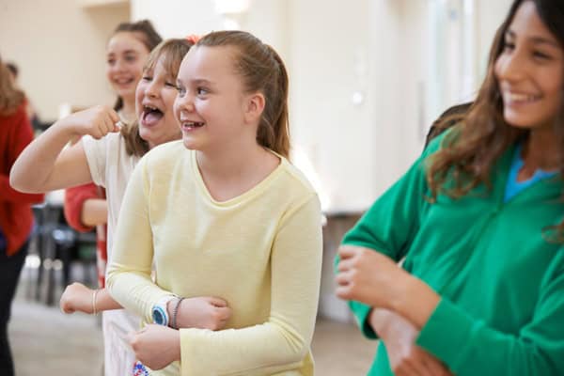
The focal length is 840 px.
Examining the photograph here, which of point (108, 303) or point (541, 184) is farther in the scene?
point (108, 303)

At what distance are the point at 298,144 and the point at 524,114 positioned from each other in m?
5.76

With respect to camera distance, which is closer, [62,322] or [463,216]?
[463,216]

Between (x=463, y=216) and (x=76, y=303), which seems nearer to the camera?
(x=463, y=216)

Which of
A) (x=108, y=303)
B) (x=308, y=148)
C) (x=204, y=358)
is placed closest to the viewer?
(x=204, y=358)

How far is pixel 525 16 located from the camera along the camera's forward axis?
1.26 metres

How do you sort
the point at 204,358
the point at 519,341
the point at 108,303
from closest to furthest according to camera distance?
the point at 519,341, the point at 204,358, the point at 108,303

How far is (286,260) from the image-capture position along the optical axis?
5.38 ft

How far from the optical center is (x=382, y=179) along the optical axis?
6188 millimetres

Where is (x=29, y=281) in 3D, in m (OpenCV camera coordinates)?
(-2.52, 0.93, 8.38)

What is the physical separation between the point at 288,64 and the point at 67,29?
464 cm

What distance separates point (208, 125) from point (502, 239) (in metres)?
0.66

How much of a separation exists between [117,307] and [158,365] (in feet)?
1.41

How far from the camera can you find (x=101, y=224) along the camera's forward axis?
268 cm

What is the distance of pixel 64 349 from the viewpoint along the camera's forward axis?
5.84 metres

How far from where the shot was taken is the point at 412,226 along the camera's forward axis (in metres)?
1.41

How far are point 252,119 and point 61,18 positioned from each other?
9393 mm

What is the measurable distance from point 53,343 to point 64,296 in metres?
4.25

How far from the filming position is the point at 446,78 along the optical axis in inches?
223

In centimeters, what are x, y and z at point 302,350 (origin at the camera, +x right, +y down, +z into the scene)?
(4, 32, 166)

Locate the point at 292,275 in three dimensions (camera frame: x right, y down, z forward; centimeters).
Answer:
(2, 17, 164)

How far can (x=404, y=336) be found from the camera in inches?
51.2

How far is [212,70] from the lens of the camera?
1.69 metres
